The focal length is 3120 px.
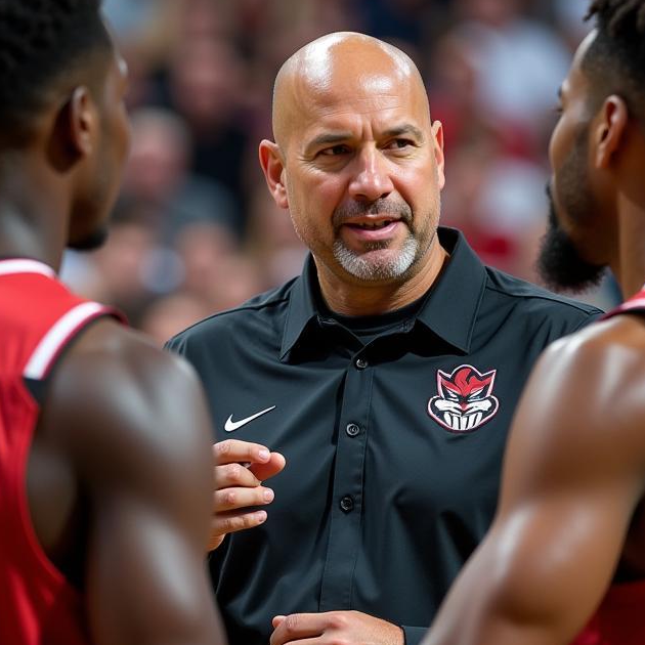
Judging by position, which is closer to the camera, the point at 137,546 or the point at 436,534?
the point at 137,546

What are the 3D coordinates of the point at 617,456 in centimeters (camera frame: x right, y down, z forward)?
(41, 18, 432)

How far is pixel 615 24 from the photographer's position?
16.2ft

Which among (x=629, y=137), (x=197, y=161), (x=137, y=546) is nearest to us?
(x=137, y=546)

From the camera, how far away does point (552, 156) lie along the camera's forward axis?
16.9 ft

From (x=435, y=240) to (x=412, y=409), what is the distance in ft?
2.29

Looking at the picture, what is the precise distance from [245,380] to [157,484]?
9.82 feet

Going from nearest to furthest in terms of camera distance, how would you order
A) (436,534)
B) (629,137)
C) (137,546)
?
(137,546), (629,137), (436,534)

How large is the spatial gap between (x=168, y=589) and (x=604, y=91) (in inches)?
53.3

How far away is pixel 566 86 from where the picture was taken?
514cm

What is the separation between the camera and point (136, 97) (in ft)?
56.4

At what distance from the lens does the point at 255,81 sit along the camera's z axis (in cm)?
1765

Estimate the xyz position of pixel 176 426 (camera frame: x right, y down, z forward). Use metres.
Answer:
(-0.19, 0.14, 4.08)

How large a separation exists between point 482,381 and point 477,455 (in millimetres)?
253

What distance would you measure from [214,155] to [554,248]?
11711mm

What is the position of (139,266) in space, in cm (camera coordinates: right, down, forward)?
(-88, -27, 1508)

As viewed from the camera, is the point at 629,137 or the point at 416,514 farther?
the point at 416,514

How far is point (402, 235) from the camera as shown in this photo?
276 inches

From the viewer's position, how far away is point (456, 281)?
6.99 metres

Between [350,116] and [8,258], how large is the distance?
2.90 meters

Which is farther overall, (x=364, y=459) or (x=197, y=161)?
(x=197, y=161)

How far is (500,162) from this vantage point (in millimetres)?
17620

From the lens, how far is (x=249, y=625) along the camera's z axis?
6442 millimetres
